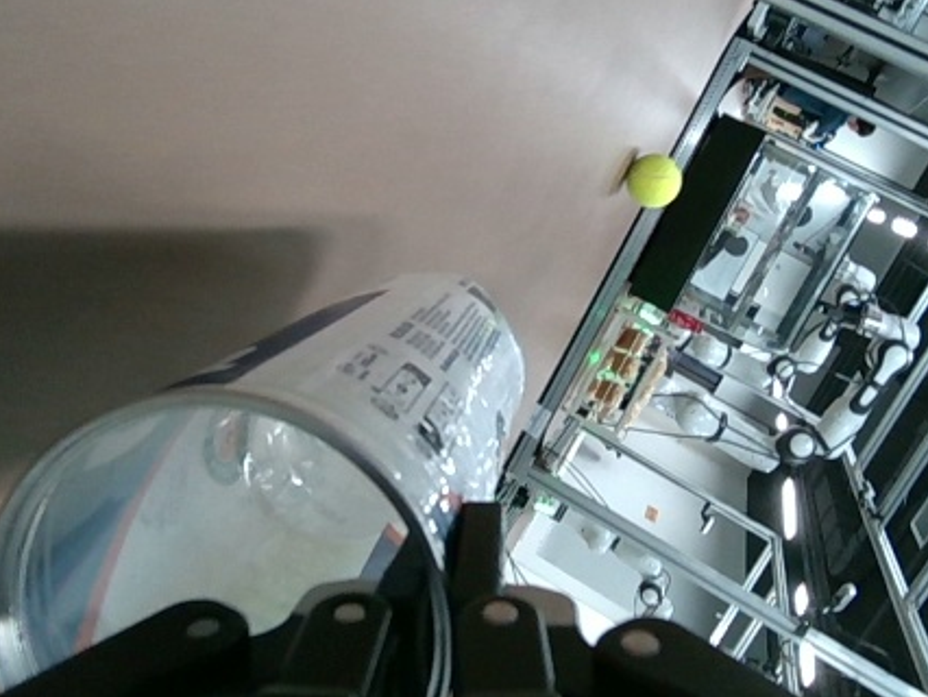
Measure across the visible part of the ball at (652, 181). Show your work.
Real size ≈ 6.6 cm
Edge pixels: (635, 199), (671, 162)
Size in the image = √((671 − 635)² + (199 − 162)²) = 52 px
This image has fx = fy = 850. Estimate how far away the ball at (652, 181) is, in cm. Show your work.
Depth = focal length × real size / size in the image = 850 × 6.6 / 52 = 107.9 cm
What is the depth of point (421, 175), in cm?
37.7
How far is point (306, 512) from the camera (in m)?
0.215
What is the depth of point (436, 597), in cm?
13.2
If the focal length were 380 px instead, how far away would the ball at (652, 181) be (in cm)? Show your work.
Depth = focal length × real size / size in the image = 380 × 6.6 / 52 = 48.2 cm
